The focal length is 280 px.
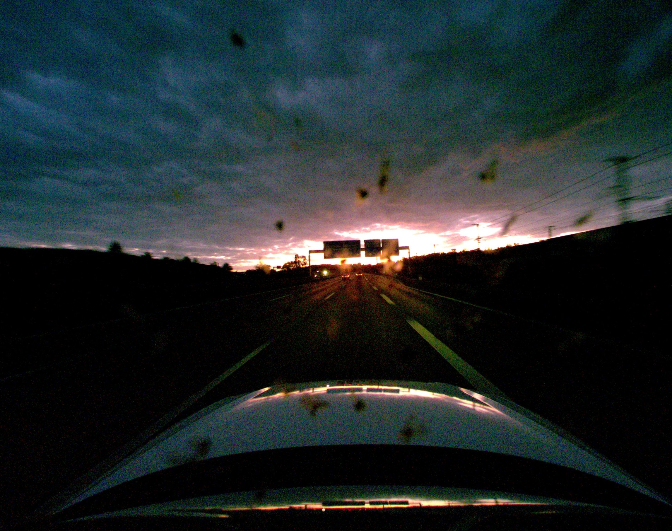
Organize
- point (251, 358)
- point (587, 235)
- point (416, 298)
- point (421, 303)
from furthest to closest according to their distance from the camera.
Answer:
1. point (587, 235)
2. point (416, 298)
3. point (421, 303)
4. point (251, 358)

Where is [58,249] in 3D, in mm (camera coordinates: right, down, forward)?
(-44060, -2511, 48513)

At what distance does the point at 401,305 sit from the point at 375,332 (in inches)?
243

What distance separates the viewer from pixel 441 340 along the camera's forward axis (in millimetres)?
6248

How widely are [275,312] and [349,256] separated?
56.8 metres

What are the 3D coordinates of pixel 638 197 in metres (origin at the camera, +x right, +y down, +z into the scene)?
(33.73, -7.52, 29.51)

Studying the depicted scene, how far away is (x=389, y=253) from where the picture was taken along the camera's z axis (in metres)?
68.0

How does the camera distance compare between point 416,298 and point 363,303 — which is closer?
point 363,303

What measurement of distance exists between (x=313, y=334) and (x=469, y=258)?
4908 centimetres

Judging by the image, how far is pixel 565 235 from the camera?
27.5 metres

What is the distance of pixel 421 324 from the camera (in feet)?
26.7

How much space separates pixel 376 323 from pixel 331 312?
337cm

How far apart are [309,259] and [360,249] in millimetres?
12572

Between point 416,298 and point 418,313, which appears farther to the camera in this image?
point 416,298

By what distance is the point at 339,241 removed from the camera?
6902 centimetres

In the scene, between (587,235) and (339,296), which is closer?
(339,296)

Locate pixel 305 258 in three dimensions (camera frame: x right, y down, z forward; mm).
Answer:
(-7199, -1619, 68898)

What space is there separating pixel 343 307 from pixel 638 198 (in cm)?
3987

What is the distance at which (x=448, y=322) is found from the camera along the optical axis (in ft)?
27.8

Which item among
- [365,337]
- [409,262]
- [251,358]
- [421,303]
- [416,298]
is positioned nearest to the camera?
[251,358]

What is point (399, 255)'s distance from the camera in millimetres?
67714

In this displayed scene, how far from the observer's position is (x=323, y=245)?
68.9 metres

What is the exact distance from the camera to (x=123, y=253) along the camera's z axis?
60.0 m
